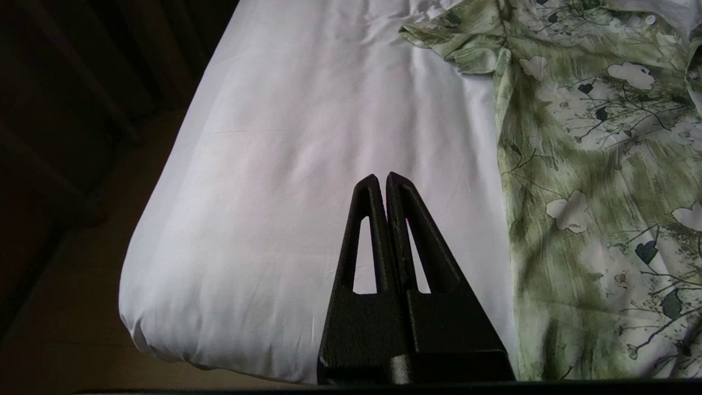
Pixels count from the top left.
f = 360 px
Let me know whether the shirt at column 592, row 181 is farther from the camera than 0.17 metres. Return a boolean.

true

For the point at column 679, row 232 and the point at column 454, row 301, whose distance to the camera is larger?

point at column 679, row 232

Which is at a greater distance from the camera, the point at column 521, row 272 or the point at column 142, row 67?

point at column 142, row 67

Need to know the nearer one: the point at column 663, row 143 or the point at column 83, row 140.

point at column 663, row 143

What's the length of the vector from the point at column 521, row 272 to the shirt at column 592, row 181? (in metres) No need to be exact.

0.13

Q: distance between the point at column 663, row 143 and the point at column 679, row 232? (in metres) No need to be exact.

0.12

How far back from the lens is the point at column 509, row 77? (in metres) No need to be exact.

0.42

